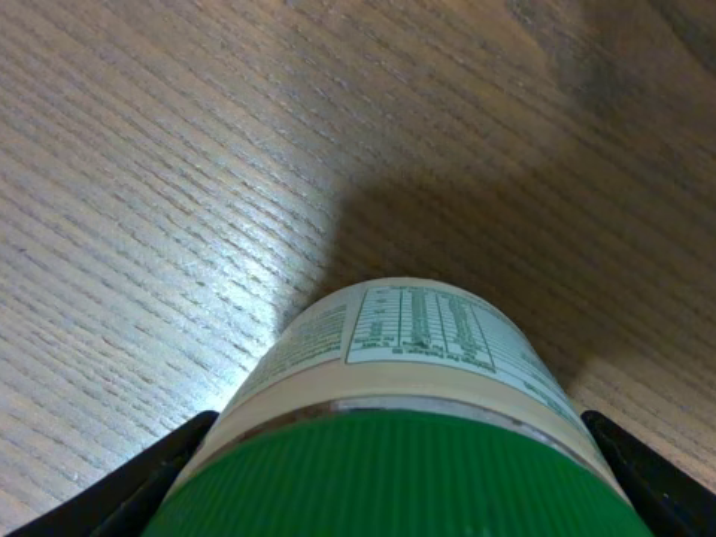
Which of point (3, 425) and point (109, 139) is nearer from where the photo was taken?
point (109, 139)

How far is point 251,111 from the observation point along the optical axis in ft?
0.347

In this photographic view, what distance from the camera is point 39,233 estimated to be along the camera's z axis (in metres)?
0.118

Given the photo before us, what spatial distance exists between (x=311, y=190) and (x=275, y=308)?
0.096 feet

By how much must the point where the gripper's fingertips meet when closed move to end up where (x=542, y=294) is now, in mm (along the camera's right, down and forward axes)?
(37, -28, 14)

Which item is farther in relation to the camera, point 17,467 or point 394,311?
point 17,467

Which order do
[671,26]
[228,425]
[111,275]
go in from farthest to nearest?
[111,275] > [671,26] > [228,425]

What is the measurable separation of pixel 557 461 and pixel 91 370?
11.2cm

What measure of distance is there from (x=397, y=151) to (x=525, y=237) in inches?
1.35

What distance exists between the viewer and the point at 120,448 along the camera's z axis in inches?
5.10

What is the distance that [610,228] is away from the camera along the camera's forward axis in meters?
0.104

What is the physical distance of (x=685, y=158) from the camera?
0.322 ft

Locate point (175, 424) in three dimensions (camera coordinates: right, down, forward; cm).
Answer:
(-4.6, 4.0, 12.6)

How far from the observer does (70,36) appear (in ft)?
0.348

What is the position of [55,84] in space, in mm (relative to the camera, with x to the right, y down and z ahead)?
(-65, -40, 109)

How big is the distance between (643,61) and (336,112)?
0.064m

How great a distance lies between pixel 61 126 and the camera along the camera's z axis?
0.364 ft

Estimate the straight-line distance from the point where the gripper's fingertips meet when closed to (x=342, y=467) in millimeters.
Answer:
42

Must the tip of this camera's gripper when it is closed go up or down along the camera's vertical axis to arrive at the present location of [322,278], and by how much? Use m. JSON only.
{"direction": "up", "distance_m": 0.032}

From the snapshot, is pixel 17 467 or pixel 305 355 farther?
pixel 17 467

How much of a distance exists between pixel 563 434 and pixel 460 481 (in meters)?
0.024

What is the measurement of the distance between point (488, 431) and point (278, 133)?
0.076 metres

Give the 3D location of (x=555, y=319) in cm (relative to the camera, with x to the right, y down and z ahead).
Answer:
(4.6, 1.2, 11.0)

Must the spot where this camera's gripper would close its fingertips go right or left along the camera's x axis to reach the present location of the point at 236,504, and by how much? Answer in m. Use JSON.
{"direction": "left", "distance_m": 0.019}

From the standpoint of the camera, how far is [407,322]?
8.4 cm

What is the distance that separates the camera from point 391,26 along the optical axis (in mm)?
99

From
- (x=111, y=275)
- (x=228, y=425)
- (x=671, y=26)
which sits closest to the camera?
(x=228, y=425)
